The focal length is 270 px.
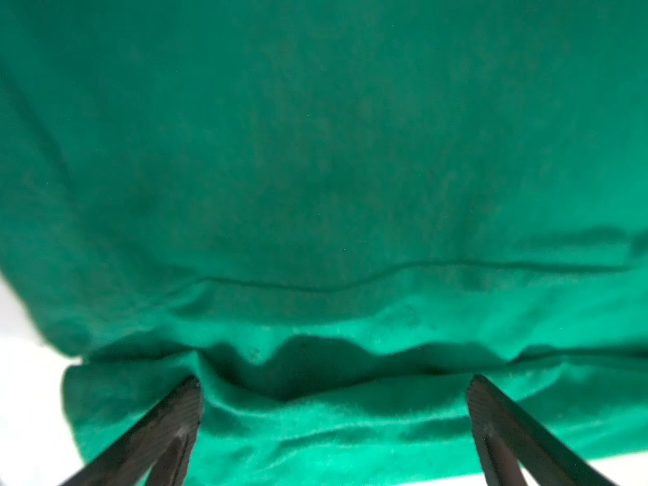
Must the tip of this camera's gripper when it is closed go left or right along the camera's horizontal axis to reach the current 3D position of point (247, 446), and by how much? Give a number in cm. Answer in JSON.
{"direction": "left", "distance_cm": 3.4}

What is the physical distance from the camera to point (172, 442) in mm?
85

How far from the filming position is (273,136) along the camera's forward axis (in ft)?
0.217

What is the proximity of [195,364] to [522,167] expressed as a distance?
11.6 cm

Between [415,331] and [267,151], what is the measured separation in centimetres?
7.6

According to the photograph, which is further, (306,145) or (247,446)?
(247,446)

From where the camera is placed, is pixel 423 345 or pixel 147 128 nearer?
pixel 147 128

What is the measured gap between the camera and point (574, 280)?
0.314 ft

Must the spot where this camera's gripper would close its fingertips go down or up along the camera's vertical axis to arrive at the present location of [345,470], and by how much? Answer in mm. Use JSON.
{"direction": "down", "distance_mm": 57}

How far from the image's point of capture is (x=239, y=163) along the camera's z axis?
69 millimetres

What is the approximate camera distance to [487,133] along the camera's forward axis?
0.235 ft

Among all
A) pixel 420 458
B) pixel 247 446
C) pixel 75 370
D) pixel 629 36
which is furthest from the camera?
pixel 420 458

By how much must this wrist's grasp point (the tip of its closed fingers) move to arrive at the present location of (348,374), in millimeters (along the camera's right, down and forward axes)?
(7, -1, 13)

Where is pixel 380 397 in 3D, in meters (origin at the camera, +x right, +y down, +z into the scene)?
(0.023, 0.058, 0.109)

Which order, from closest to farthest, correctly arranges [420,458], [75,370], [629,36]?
[629,36]
[75,370]
[420,458]

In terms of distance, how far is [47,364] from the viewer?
87 millimetres

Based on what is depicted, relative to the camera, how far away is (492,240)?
0.087m

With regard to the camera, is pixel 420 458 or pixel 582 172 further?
pixel 420 458

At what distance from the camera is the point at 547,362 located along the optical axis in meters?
0.120

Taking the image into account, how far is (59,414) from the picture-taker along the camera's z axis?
0.099 meters

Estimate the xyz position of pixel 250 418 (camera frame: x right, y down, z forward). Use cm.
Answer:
(-2.8, 6.3, 10.6)

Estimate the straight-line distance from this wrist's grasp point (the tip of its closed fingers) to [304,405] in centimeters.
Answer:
1.6

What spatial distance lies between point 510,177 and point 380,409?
91 mm

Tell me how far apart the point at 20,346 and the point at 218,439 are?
0.068 m

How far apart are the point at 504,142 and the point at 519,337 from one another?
3.10 inches

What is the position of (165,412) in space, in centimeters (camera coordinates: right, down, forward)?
(-4.5, 4.6, 8.1)
